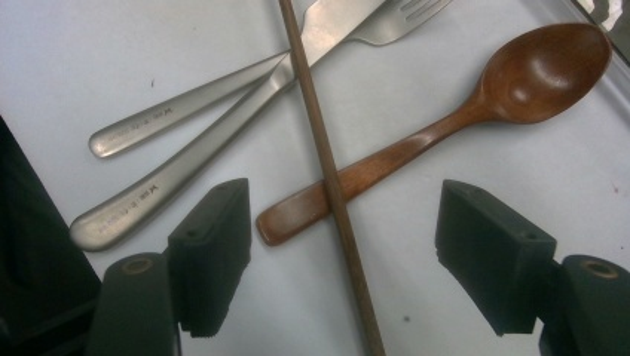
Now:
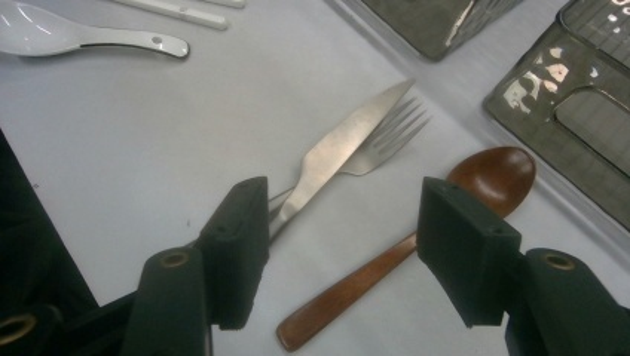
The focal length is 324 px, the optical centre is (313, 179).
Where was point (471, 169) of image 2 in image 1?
[526, 50]
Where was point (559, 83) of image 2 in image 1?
out of view
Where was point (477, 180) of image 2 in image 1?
[534, 62]
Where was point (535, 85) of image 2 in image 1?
out of view
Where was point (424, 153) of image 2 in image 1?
[465, 26]
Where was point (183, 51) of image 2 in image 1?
out of view
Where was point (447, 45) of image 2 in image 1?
out of view
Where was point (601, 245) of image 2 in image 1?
out of view
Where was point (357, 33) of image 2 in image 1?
out of view
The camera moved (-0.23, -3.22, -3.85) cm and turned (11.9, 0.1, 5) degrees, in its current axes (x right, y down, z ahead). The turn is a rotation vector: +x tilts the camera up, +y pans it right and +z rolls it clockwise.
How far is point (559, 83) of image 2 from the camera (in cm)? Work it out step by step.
Same point in image 1: out of view, so can't triangulate
Depth by eye ~ 17.7 cm
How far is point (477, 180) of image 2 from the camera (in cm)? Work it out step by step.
Same point in image 1: (534, 62)
Lens distortion: small
Without the rotation = (534, 62) rotated by (-11.9, -0.1, -5) degrees = (513, 116)
Disparity in y = 116 - 180 = -64 px
Pixels from centre = 116 - 179 = -63 px
Depth = (focal length * move down - pixels from centre * move ahead) / disparity = (324 * (-3.22) - (-63) * (-3.85)) / (-64) = (-1043.28 - 242.55) / (-64) = -1285.83 / (-64) = 20.1 cm
